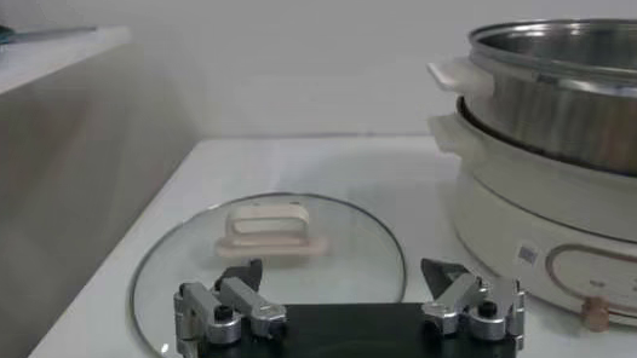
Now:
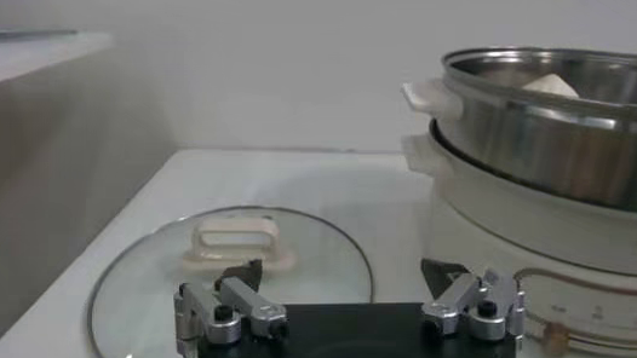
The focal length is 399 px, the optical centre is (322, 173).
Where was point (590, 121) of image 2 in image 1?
[627, 92]
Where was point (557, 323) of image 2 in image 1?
[597, 298]
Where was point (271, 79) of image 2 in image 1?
[290, 65]
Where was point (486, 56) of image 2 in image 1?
[513, 30]
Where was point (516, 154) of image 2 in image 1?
[550, 129]
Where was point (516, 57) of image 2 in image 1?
[544, 30]
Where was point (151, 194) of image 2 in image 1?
[179, 185]
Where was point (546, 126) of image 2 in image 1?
[580, 99]
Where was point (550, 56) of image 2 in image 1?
[580, 27]
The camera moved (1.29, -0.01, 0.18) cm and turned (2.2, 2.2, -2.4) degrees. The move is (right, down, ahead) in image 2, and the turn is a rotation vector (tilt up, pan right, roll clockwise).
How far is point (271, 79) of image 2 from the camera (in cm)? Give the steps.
In image 1: (290, 65)
Lens distortion: small
Corrected for the turn = (290, 65) rotated by (-2.2, -2.2, 2.4) degrees = (279, 79)
Disparity in x = 279 - 271 = 8 px, too small to triangulate
Depth by eye ≈ 68.9 cm
